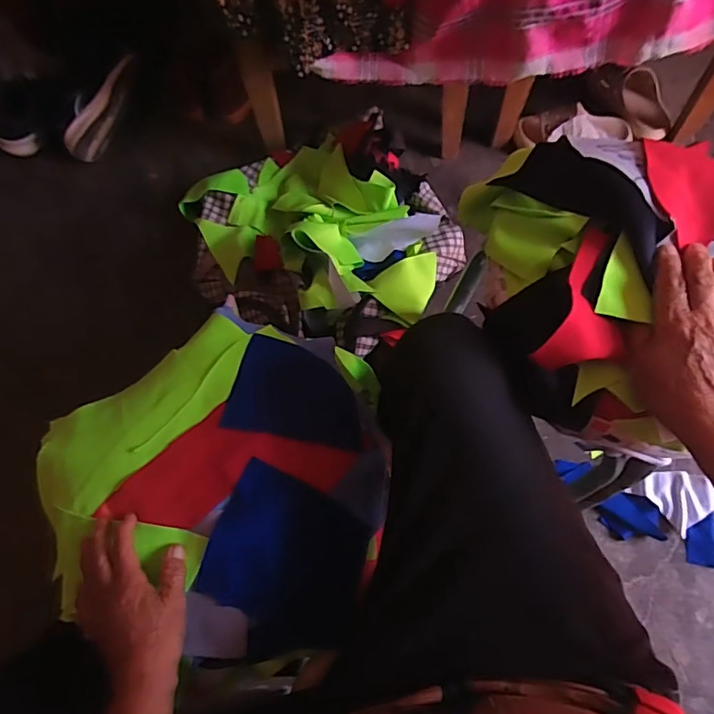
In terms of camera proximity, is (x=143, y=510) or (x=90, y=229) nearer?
(x=143, y=510)

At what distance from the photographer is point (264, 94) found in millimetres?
890

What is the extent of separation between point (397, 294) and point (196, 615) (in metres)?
0.548

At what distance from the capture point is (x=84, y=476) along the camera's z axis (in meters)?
0.524

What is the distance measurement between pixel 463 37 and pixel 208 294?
0.564 meters

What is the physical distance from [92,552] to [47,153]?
2.880 feet

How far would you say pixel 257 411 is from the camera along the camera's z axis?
1.798 feet

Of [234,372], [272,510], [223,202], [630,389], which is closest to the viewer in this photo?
[630,389]

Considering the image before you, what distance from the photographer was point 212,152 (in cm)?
104.4

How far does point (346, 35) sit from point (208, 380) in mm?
555

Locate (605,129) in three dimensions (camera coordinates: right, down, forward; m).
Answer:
(0.484, -0.443, 0.993)

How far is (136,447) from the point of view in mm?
524

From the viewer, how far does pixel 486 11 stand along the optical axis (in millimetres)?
666

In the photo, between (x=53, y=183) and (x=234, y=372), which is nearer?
(x=234, y=372)

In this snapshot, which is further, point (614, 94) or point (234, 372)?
point (614, 94)

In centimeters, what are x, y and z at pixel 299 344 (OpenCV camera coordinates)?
(-6.7, -1.5, 59.4)

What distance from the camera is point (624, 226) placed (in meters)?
0.432

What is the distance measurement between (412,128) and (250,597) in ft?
3.444

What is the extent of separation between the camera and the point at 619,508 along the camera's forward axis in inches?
30.40

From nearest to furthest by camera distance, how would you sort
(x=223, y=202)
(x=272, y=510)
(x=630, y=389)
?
(x=630, y=389) → (x=272, y=510) → (x=223, y=202)

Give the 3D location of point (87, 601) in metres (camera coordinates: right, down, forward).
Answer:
(-0.247, 0.225, 0.468)

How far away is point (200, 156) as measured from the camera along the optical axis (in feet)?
3.421

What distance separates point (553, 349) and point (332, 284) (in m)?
0.466
